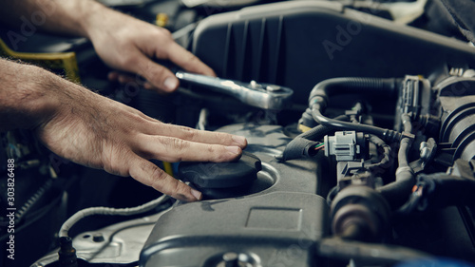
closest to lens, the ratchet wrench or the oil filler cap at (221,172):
The oil filler cap
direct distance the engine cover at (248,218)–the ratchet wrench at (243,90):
27.2 centimeters
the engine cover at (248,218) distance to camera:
68.0 centimeters
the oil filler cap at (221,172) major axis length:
8.0 centimeters
